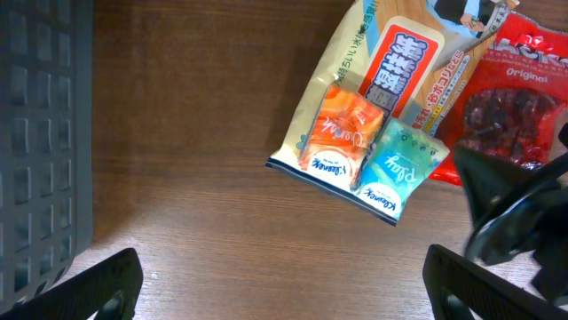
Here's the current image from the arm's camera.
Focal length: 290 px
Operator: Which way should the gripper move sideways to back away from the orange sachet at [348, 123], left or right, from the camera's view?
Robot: left
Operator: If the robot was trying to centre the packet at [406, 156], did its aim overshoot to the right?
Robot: no
